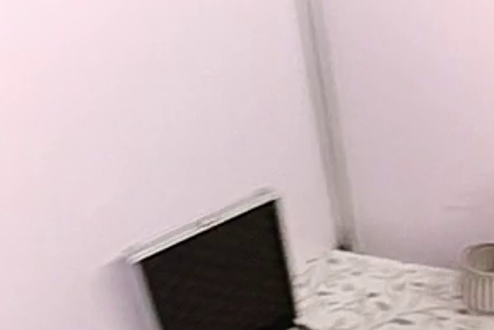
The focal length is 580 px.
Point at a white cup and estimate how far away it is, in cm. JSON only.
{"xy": [491, 286], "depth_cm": 78.5}
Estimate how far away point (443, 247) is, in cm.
100.5
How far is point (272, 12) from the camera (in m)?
0.895
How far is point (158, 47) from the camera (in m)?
0.715
